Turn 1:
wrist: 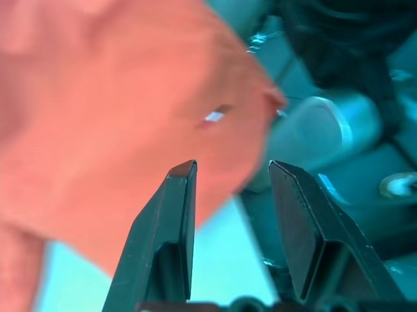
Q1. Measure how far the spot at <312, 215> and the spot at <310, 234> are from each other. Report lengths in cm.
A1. 0.5

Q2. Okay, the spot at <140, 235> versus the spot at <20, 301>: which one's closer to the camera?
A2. spot at <140, 235>

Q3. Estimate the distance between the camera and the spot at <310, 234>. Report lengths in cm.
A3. 6.6

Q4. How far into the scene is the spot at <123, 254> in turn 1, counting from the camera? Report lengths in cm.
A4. 6.3

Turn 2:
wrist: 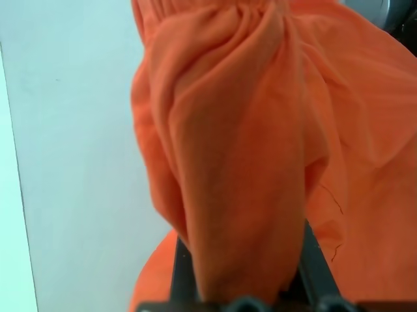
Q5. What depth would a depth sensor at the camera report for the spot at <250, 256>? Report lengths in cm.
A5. 6.9

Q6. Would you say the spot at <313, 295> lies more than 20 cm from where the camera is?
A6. no

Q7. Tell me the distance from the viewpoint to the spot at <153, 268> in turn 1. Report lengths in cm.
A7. 6.0

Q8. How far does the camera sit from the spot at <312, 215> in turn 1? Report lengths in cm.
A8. 6.9

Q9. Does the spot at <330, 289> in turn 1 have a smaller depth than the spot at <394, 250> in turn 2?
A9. yes

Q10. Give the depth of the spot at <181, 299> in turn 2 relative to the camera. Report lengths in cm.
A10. 6.5

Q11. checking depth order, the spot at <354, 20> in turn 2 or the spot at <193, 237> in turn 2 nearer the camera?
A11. spot at <193, 237> in turn 2

